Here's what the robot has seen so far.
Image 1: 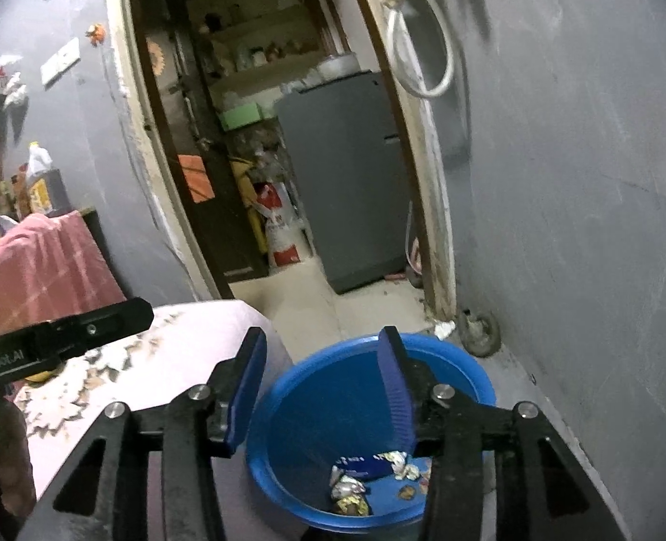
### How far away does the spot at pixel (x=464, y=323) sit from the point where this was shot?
Roughly 34.5 in

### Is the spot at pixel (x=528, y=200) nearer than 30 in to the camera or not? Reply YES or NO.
YES

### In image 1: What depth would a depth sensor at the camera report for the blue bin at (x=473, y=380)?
Roughly 11.2 in

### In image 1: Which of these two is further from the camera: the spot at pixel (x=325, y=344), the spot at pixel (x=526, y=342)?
The spot at pixel (x=325, y=344)

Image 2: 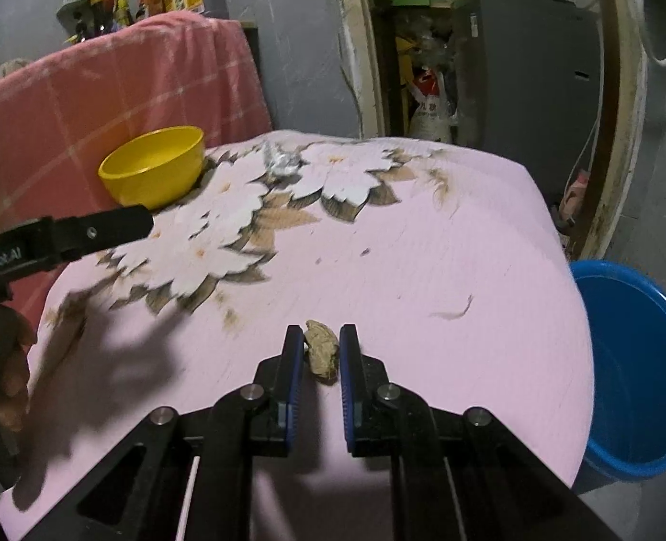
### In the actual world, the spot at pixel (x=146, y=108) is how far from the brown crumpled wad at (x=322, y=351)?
Roughly 16.2 in

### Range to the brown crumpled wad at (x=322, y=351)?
Roughly 4.8 in

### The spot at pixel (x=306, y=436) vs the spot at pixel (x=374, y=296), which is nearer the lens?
The spot at pixel (x=306, y=436)

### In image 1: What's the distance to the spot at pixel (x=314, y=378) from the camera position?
Roughly 15.2 in

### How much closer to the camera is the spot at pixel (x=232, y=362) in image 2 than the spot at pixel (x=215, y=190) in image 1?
52.0 in

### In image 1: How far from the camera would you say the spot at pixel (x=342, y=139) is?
Roughly 39.9 in

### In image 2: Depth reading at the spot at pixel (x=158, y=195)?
Roughly 10.7 in

